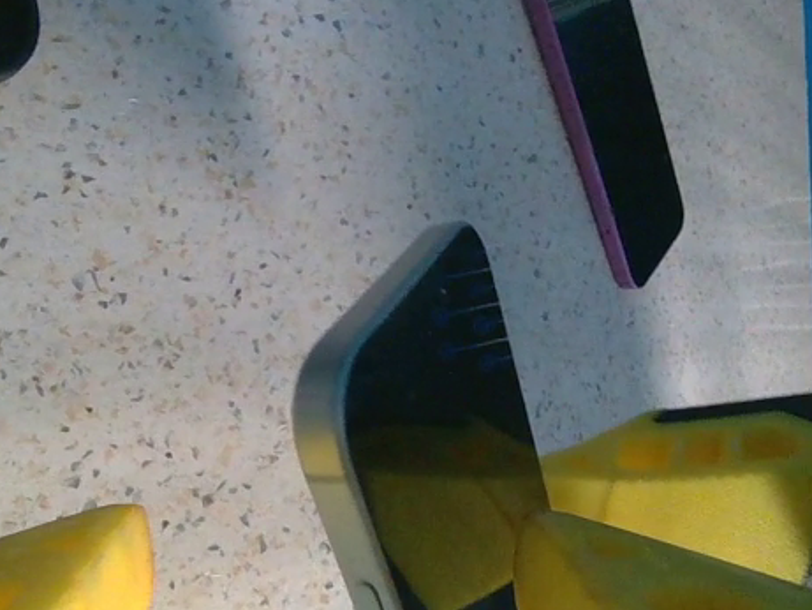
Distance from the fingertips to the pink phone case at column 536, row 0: 23.9cm.
